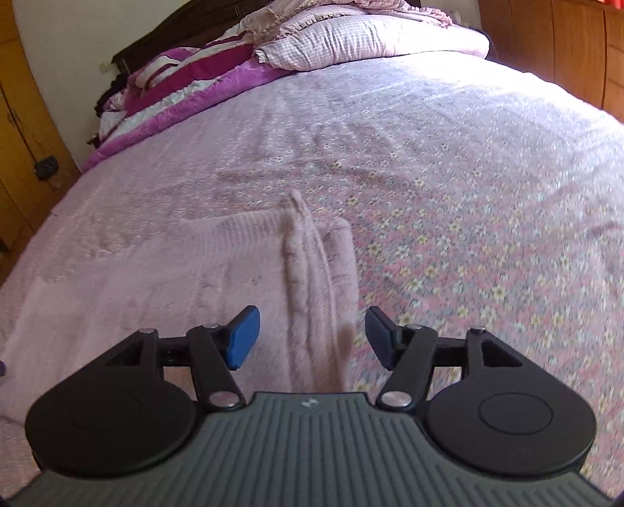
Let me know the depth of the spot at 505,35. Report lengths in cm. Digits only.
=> 119.4
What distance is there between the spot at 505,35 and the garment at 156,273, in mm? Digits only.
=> 2193
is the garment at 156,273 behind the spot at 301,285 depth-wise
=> yes
